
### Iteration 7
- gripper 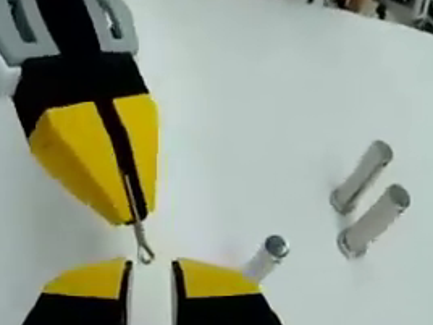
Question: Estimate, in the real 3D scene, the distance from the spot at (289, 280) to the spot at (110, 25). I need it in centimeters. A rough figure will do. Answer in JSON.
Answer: {"result_cm": 19}


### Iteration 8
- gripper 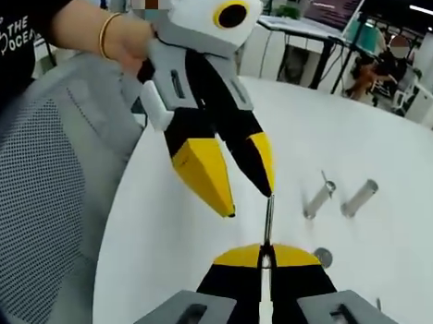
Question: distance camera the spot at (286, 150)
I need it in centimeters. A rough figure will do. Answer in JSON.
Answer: {"result_cm": 31}


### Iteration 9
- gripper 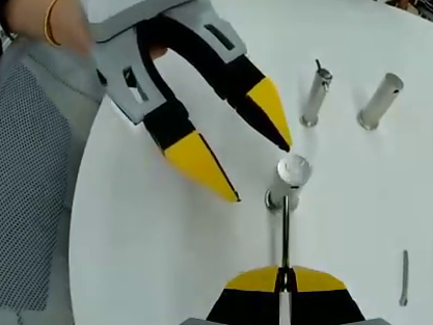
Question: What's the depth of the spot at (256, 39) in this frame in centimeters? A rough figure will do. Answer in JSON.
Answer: {"result_cm": 27}

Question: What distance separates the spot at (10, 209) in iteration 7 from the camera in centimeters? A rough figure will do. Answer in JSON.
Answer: {"result_cm": 20}


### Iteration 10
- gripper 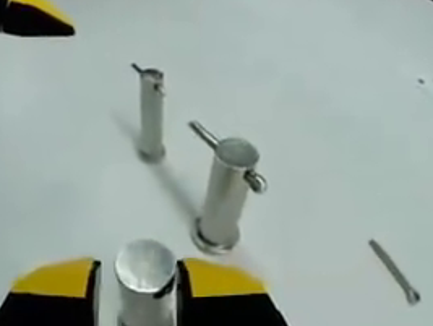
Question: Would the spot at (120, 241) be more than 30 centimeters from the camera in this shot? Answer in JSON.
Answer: {"result": false}


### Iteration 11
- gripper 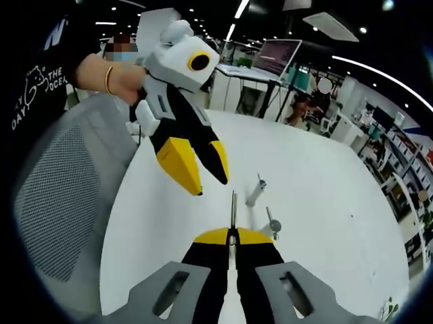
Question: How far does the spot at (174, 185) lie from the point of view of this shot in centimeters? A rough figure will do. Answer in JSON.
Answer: {"result_cm": 25}

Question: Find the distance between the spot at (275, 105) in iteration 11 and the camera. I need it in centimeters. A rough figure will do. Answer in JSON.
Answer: {"result_cm": 190}

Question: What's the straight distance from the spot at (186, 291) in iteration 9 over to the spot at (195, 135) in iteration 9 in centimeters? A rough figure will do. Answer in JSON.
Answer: {"result_cm": 12}

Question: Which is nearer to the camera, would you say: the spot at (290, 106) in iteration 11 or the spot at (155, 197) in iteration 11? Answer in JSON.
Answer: {"result": "spot at (155, 197) in iteration 11"}

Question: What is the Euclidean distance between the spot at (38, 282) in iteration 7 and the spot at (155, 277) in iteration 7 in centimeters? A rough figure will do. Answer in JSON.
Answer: {"result_cm": 7}

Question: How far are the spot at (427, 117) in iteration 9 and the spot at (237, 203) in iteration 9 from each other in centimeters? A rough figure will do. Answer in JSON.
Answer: {"result_cm": 26}

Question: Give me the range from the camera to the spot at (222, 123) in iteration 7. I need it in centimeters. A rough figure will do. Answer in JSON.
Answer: {"result_cm": 31}

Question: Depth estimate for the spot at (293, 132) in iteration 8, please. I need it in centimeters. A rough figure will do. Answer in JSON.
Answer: {"result_cm": 35}

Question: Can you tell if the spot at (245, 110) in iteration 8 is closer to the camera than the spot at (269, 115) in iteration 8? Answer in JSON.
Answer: {"result": true}

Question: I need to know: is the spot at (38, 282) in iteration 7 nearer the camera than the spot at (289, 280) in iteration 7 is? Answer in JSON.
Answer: {"result": true}

